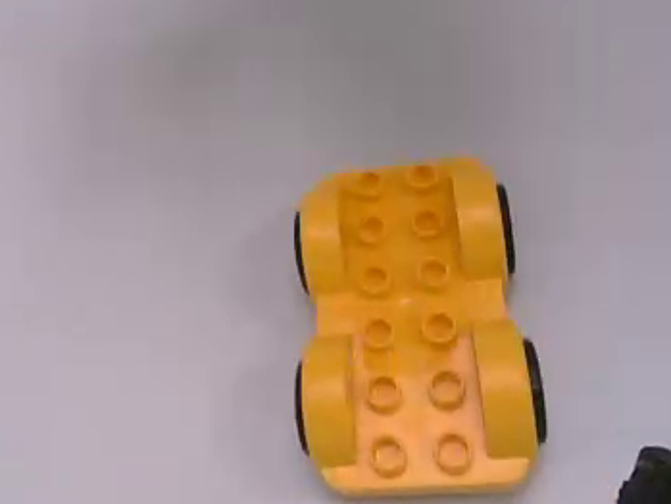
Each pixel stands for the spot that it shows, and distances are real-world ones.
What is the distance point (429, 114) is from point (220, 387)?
4.61 inches

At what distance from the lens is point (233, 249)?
252mm

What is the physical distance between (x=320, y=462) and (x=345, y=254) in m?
0.057

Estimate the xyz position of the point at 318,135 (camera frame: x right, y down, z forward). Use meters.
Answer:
(-0.007, -0.042, 0.268)

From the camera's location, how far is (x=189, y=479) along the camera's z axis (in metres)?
0.218

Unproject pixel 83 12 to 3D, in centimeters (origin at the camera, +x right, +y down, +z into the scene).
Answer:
(-11.3, -10.8, 32.4)

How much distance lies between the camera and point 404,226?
21.8 cm

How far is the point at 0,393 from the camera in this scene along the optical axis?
0.241m

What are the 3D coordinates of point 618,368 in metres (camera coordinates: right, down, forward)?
(0.076, 0.031, 0.213)

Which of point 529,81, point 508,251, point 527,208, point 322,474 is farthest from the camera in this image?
point 529,81

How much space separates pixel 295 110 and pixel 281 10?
5.3 centimetres

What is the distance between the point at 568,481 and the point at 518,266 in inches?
2.47

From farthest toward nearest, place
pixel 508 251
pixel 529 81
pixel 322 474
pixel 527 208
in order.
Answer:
1. pixel 529 81
2. pixel 527 208
3. pixel 508 251
4. pixel 322 474

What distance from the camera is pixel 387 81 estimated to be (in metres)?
0.274

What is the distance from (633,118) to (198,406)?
0.165m

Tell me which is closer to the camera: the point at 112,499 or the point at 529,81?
the point at 112,499

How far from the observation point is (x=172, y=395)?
0.758 ft

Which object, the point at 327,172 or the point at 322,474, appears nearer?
the point at 322,474

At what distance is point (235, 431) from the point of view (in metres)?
0.222

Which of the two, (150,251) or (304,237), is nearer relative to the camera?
(304,237)

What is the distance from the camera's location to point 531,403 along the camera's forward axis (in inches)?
7.29

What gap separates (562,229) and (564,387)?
49mm

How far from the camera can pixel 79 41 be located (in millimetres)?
316
